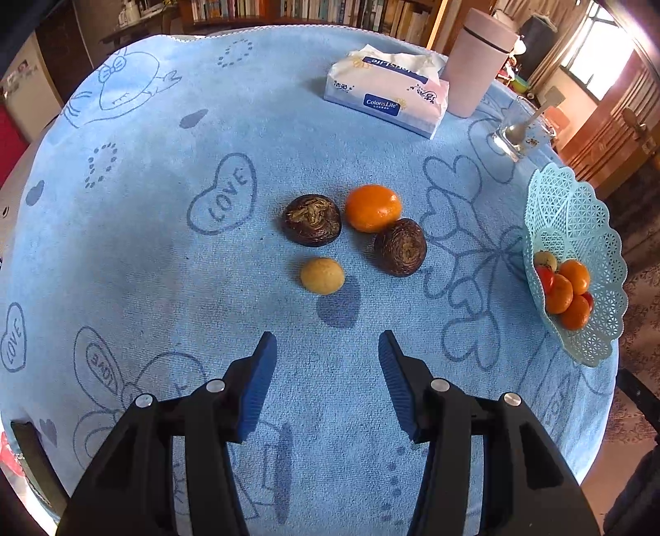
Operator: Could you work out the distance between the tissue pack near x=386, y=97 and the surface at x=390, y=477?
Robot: 13.0 inches
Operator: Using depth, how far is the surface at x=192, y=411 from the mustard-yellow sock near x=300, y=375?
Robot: not visible
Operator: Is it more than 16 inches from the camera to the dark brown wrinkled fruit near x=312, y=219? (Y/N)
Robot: N
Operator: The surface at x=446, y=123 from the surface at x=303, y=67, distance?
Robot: 7.9 inches
